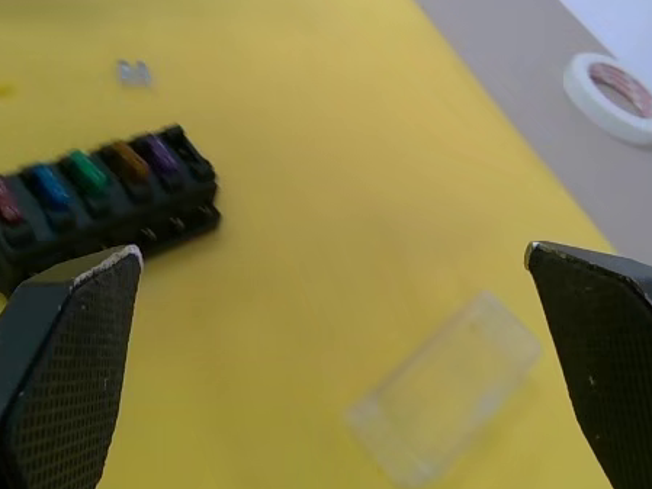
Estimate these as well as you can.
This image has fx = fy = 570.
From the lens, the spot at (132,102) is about 28.4 cm away.
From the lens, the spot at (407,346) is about 26.3 cm away.
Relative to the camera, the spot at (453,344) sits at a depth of 27.2 cm.
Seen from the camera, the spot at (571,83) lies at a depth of 49.8 cm.
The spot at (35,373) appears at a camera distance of 6.0 cm.
